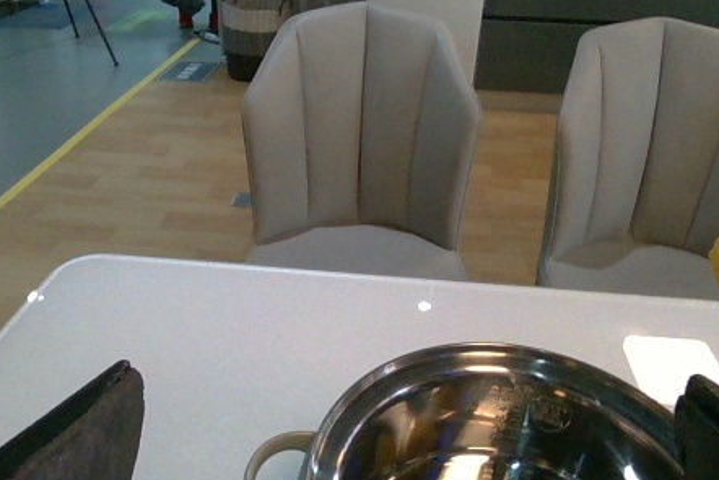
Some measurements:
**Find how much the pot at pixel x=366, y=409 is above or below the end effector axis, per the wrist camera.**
Looks like 22.1 cm down.

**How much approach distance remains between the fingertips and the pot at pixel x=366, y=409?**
22.9 cm from the fingertips.

